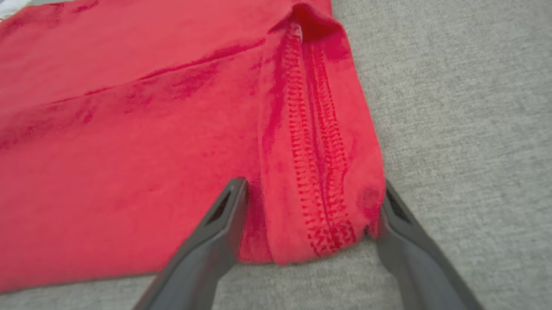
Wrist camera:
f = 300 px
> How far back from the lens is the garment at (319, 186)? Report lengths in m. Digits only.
0.095
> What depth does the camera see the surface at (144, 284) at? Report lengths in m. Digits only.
0.102
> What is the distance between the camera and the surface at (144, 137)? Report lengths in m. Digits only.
0.133
